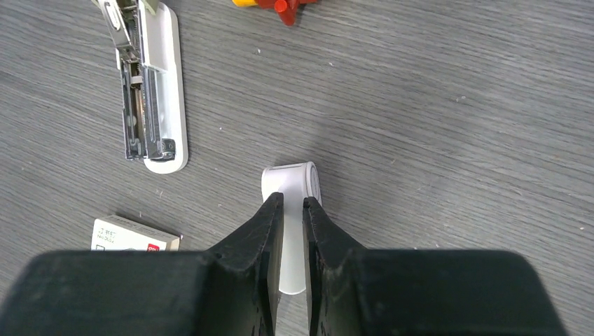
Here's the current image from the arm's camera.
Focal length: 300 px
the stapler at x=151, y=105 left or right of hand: left
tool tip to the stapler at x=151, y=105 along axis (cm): 5.8
